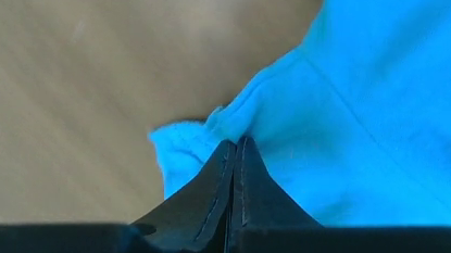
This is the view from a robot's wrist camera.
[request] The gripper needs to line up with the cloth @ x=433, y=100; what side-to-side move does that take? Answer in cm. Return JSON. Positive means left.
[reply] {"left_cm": -5.8}
